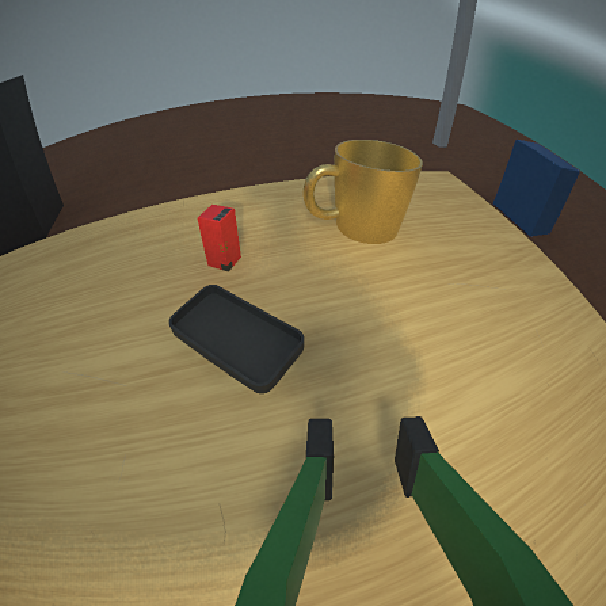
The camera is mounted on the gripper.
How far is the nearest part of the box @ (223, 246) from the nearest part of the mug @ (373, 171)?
6.6 centimetres.
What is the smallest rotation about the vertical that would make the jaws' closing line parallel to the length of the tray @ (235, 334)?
31 degrees.
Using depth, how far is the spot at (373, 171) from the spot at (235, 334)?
16.6 centimetres.
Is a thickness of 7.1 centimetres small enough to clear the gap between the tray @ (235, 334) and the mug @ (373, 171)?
Yes.
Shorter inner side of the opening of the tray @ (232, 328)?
4.7 centimetres.
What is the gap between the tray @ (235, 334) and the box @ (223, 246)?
2.6 centimetres.
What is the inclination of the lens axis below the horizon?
47 degrees.
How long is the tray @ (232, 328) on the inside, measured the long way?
8.9 centimetres.
